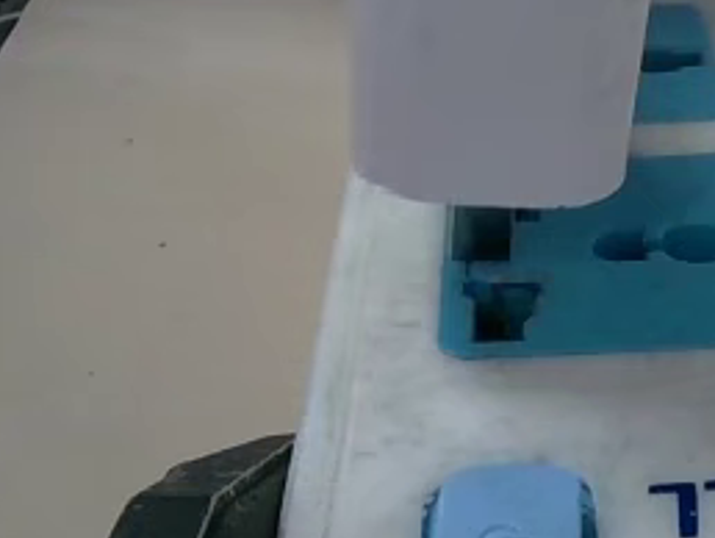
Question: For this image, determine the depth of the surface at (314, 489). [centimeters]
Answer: 8.2 cm, roughly.

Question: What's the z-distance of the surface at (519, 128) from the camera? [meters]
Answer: Roughly 0.080 m from the viewpoint.

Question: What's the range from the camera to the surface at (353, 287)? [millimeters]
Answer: Roughly 100 mm from the viewpoint.

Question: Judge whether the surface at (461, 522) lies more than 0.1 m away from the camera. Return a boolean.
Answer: false

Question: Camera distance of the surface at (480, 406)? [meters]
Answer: The surface at (480, 406) sits about 0.086 m away.

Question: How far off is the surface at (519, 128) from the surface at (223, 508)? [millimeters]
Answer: It comes to 34 mm.

